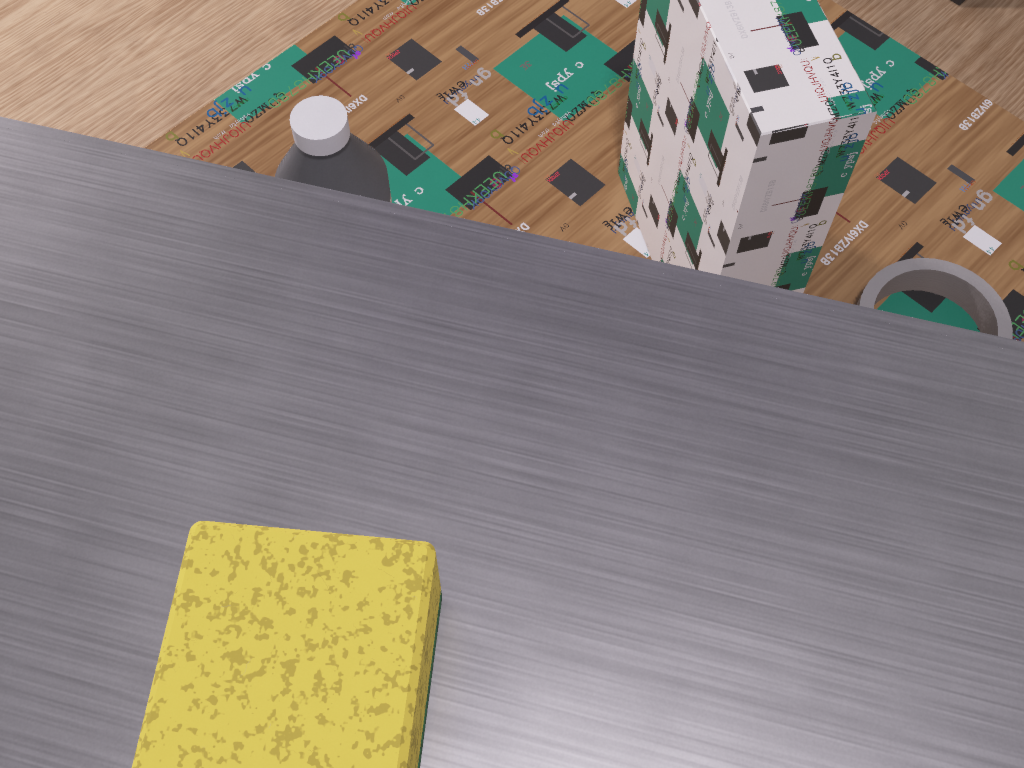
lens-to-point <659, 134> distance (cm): 69.6
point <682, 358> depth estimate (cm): 35.6
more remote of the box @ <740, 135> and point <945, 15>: point <945, 15>
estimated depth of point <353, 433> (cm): 34.3
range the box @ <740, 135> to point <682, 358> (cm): 24.7
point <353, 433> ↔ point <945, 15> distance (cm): 186.3
